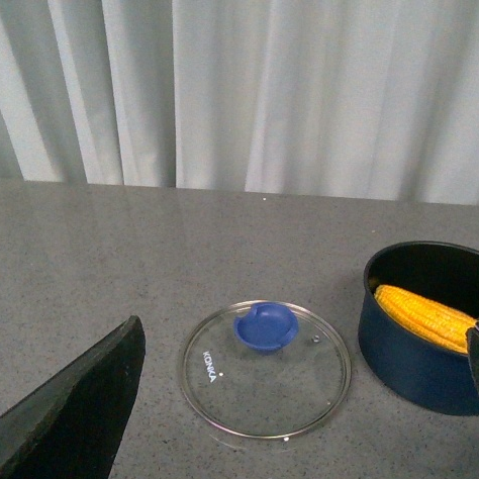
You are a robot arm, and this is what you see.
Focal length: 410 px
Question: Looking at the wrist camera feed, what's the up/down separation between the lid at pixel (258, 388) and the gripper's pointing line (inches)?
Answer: 9.1 inches down

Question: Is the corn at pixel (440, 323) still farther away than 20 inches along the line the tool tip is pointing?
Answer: nope

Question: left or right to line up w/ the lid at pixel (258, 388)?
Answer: left

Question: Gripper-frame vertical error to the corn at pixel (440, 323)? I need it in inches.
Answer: 6.2 inches down

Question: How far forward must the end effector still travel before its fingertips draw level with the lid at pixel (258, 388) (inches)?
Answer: 7.2 inches

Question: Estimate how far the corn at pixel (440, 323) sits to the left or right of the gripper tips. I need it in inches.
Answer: 5.6 inches to the right

